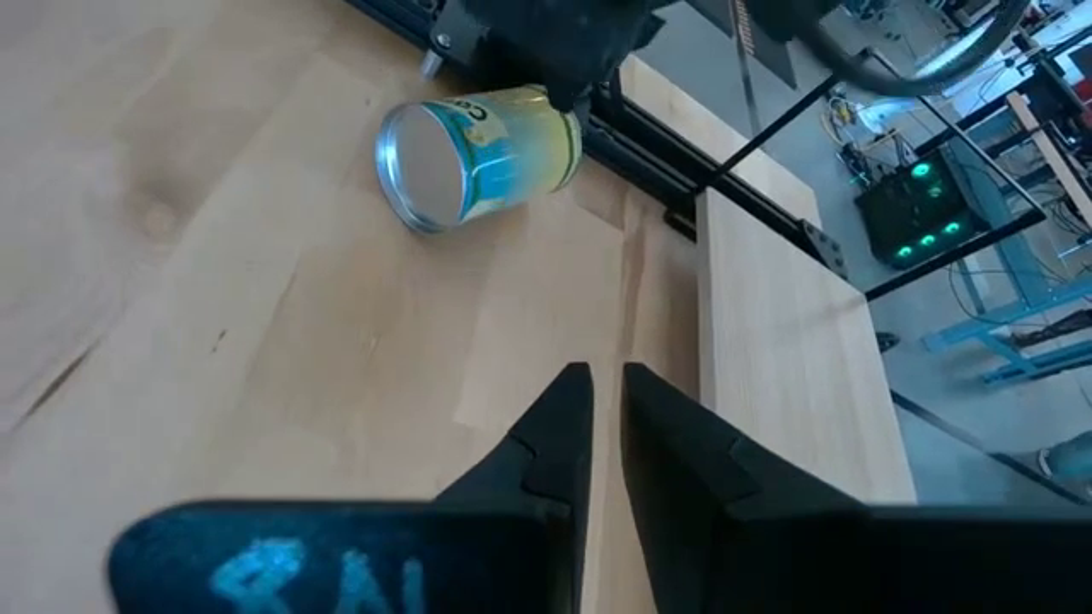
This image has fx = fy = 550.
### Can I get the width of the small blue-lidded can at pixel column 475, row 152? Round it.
Maybe 6 centimetres.

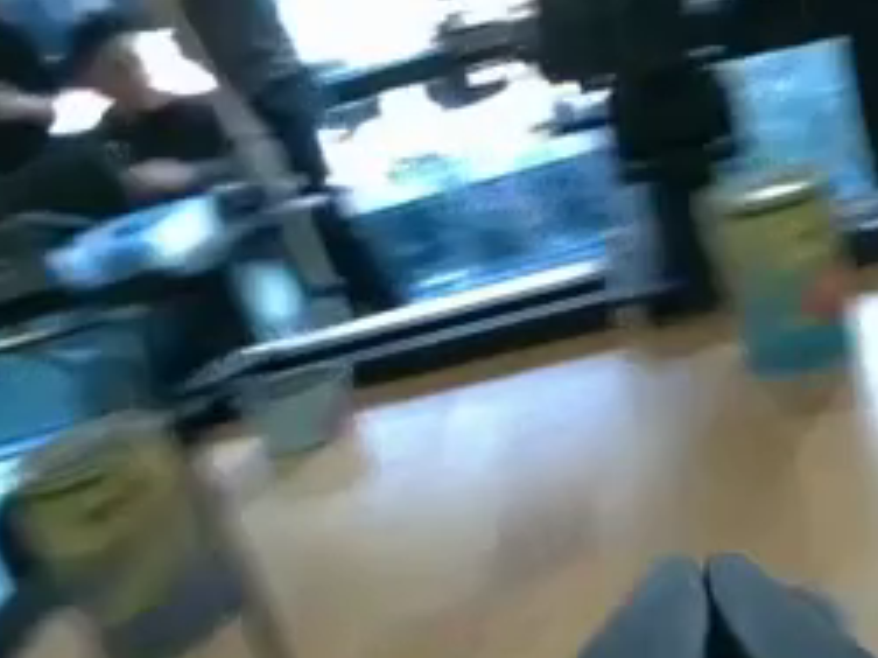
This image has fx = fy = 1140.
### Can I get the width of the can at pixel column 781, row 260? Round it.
Maybe 6 centimetres.

